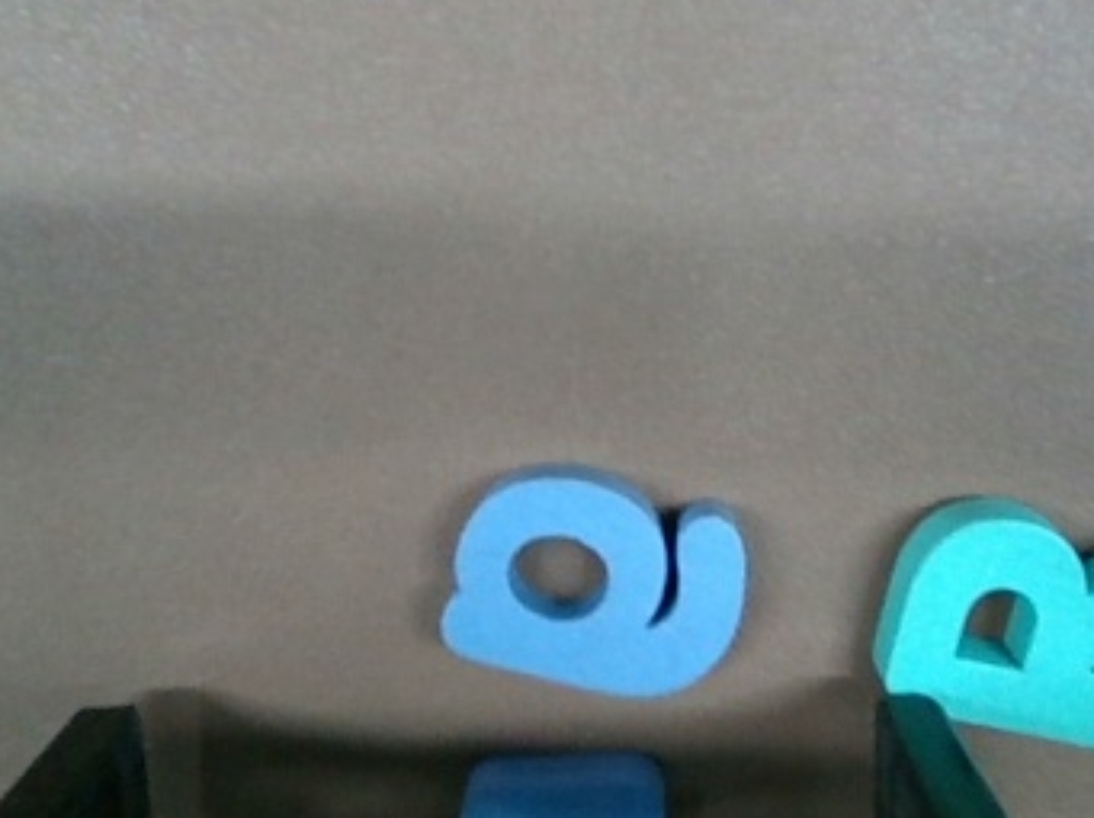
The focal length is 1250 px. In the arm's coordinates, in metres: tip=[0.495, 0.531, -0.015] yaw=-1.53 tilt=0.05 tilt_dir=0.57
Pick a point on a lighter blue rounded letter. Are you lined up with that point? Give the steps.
Lighter blue rounded letter: at (598, 585)
Going straight down, the gripper lands at: (512, 720)
Gap right in the image ≈ 0.012 m
Gap up in the image ≈ 0.025 m
Image right, in the arm's axes = (cos(yaw), sin(yaw)) = (cos(-1.53), sin(-1.53)) = (0.041, -0.999)
Image up, in the arm's axes = (-sin(yaw), cos(yaw)) = (0.999, 0.041)
Move = gap right * image right + gap up * image up = 0.012 * (0.041, -0.999) + 0.025 * (0.999, 0.041) = (0.025, -0.011) m
New position = tip + move = (0.495, 0.531) + (0.025, -0.011) = (0.520, 0.520) m
Length of the move = sqrt(0.025^2 + (-0.011)^2) = 0.027 m
Lined up (within 0.02 m)? 0.027 >= 0.02, so no
